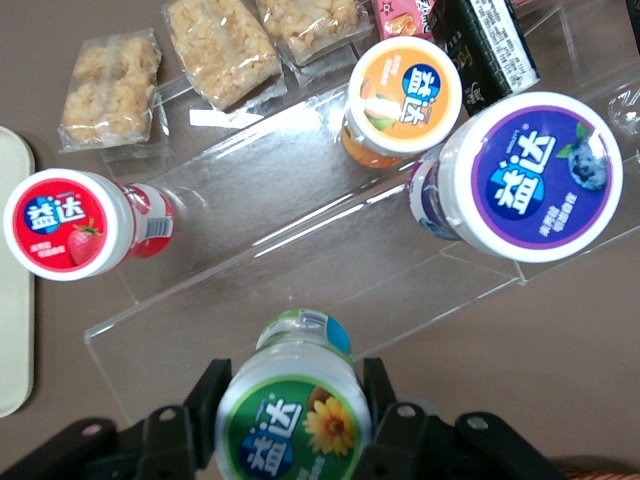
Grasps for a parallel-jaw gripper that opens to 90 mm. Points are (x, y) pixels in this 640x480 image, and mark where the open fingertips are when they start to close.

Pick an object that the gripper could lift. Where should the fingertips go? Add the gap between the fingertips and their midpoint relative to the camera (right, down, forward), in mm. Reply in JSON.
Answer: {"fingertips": [[65, 91], [171, 90]], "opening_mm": 90, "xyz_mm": [-174, -126, 323]}

